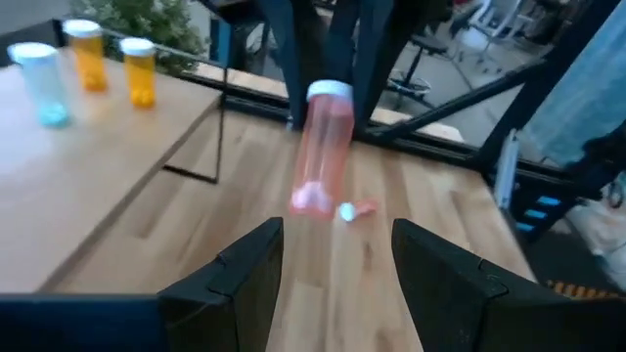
fingertip move to the bottle at (33,55) - 218mm left, 62mm up and 151mm forward
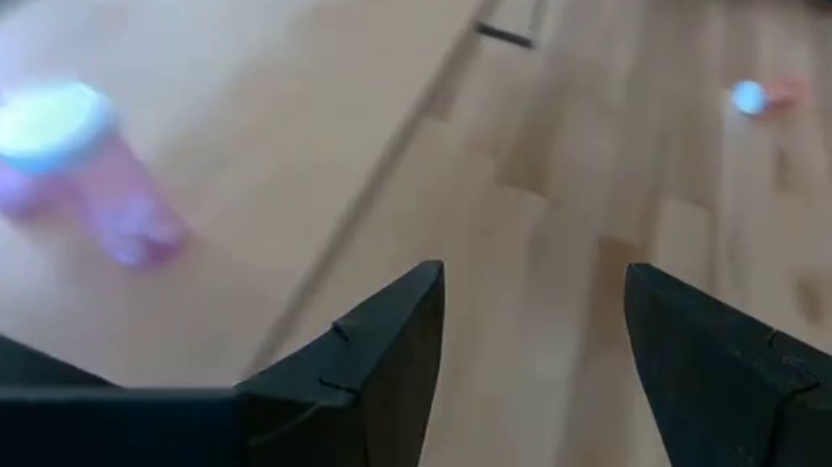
fingertip move to the pink bottle at (49,132) - 121mm left, 26mm up and 30mm forward
